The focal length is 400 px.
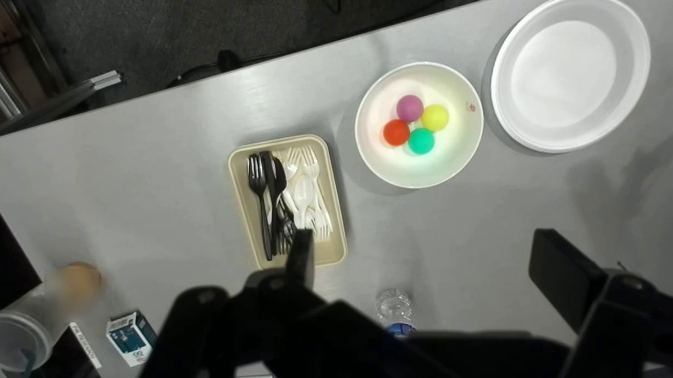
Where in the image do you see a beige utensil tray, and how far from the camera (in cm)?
(340, 242), 67.8 cm

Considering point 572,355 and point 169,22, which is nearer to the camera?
point 572,355

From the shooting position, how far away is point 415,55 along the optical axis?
59.4 centimetres

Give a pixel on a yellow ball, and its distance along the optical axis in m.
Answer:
(435,118), 0.584 m

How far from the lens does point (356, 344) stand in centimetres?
8.5

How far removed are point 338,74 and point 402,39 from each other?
105mm

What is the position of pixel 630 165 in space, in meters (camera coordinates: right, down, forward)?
(0.472, -0.038, 0.642)

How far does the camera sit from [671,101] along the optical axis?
0.60m

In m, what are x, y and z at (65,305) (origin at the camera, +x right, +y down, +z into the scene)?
(-0.430, 0.186, 0.646)

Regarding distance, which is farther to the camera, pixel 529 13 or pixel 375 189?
pixel 375 189

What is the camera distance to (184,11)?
4.312 feet

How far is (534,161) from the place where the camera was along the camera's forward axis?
0.65 m

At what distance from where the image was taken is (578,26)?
22.48 inches

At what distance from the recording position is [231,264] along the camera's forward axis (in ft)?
2.39

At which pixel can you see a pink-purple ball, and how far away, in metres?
[410, 109], 0.583 metres

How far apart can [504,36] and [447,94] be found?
0.379 feet

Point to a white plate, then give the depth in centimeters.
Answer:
(638, 74), 57.5 centimeters

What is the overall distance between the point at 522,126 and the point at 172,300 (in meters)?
0.68

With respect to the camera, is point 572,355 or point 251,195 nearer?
point 572,355

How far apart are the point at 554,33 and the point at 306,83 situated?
0.37 m

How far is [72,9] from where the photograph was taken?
1308 millimetres
